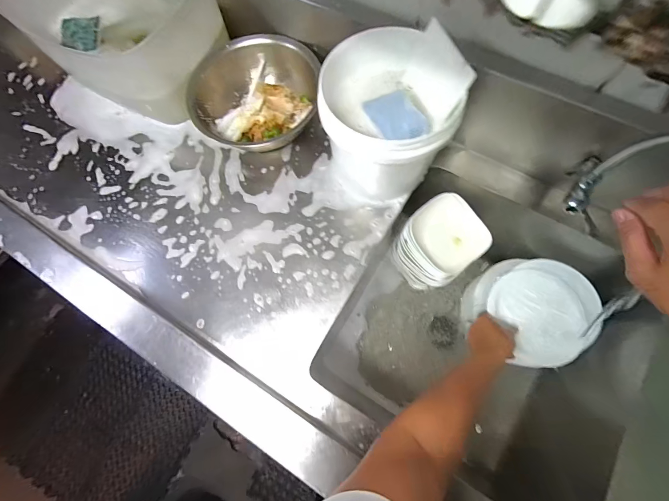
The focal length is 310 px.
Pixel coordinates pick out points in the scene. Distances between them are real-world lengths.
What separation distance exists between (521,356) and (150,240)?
767 mm

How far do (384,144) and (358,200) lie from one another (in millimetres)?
192

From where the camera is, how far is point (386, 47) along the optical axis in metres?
0.502

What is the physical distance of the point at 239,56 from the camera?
0.662 metres

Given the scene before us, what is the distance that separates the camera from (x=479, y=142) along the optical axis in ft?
2.330

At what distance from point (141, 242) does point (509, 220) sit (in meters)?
0.847

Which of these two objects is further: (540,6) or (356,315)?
(356,315)

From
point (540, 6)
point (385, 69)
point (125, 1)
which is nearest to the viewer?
point (540, 6)

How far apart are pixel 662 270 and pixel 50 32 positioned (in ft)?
3.398

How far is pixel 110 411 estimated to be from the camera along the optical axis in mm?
1313

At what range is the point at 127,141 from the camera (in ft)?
2.250

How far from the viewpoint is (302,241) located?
60.5cm

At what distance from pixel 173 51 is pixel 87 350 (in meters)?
1.367

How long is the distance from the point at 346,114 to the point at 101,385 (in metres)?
1.526

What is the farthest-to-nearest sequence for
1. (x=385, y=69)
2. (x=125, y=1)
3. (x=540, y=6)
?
(x=125, y=1) → (x=385, y=69) → (x=540, y=6)

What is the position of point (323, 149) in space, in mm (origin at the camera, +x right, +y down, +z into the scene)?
(-23, -215, 658)

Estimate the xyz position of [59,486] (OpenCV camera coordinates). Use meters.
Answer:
(-1.113, 0.956, 1.253)

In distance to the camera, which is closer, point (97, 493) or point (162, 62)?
point (162, 62)

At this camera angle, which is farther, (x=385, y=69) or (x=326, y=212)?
(x=326, y=212)

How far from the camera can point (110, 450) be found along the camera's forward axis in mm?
1280

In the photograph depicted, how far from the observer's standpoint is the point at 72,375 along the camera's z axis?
4.417 ft

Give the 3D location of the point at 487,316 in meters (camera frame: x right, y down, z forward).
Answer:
(0.296, 0.127, 0.600)

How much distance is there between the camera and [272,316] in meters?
0.571
